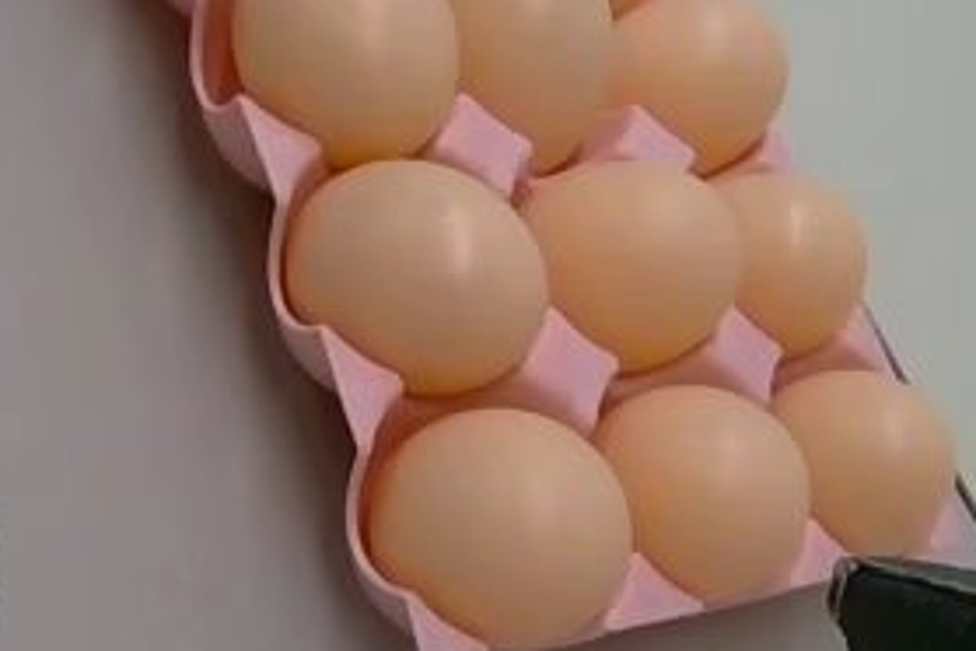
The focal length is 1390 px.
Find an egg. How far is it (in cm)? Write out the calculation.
Pixel: (494, 512)
Edge pixels: (399, 447), (609, 597)
Apparent size = √((609 - 399)² + (597 - 447)²) = 258 px
Actual size ≈ 4.0 cm
Distance = focal length · actual size / apparent size = 1390 · 4.0 / 258 = 21.6 cm
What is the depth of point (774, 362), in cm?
26.5
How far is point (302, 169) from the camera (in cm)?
23.1
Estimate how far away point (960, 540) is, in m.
0.312
